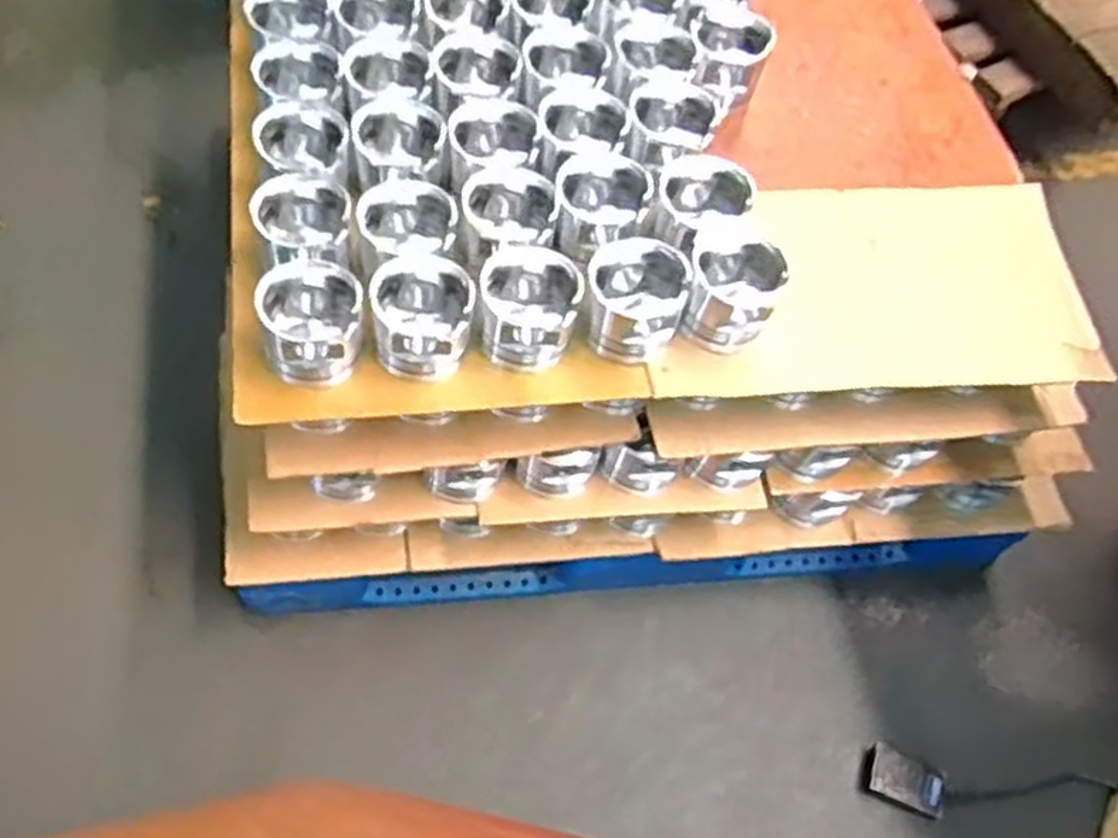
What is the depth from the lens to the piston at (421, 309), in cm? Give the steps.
Opposite edges: (421, 253), (421, 380)
Physical span across the view ~ 14.5 cm
Apparent span = 380 - 253 = 127 px
Focal length ~ 960 px
Depth = focal length * physical span / apparent span = 960 * 14.5 / 127 = 109.6 cm
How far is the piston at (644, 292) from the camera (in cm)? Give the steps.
Opposite edges: (637, 236), (637, 363)
Physical span across the view ~ 14.8 cm
Apparent span = 363 - 236 = 127 px
Depth = focal length * physical span / apparent span = 960 * 14.8 / 127 = 111.9 cm
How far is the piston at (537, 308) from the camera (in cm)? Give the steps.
Opposite edges: (530, 246), (530, 371)
Physical span across the view ~ 14.5 cm
Apparent span = 371 - 246 = 125 px
Depth = focal length * physical span / apparent span = 960 * 14.5 / 125 = 111.4 cm
